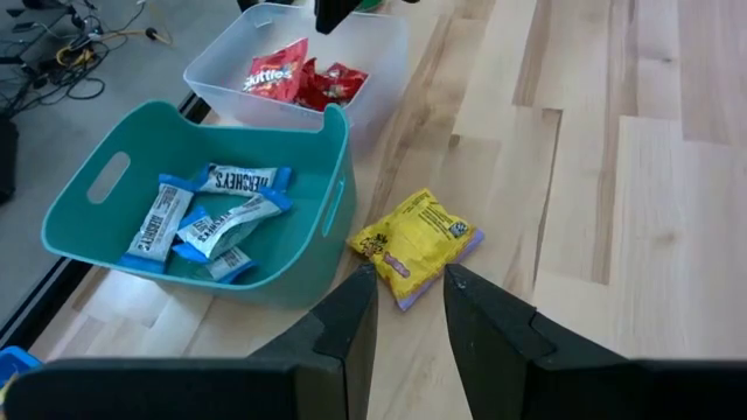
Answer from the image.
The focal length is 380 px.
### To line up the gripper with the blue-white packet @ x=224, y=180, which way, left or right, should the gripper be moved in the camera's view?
Left

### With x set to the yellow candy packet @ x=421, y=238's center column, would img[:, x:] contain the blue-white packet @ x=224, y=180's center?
No

